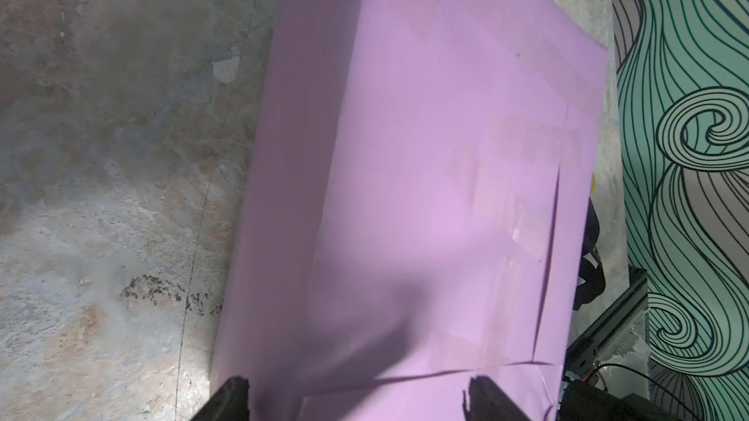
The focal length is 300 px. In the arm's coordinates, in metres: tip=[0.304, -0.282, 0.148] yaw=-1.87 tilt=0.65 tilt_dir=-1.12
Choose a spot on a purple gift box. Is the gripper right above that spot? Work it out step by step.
Purple gift box: at (421, 176)
Going straight down, the gripper lands at: (354, 384)
Gap right in the picture: about 0.025 m
Gap up in the picture: about 0.063 m
Picture right, in the arm's axes = (cos(yaw), sin(yaw)) = (cos(-1.87), sin(-1.87)) = (-0.295, -0.956)
Picture up, in the arm's axes = (-sin(yaw), cos(yaw)) = (0.956, -0.295)
Move = gap right * picture right + gap up * picture up = 0.025 * (-0.295, -0.956) + 0.063 * (0.956, -0.295) = (0.053, -0.042) m
Goal = tip + move = (0.304, -0.282) + (0.053, -0.042) = (0.357, -0.324) m
Length of the move = sqrt(0.053^2 + (-0.042)^2) = 0.068 m
Lined up (within 0.02 m)? 0.068 >= 0.02, so no
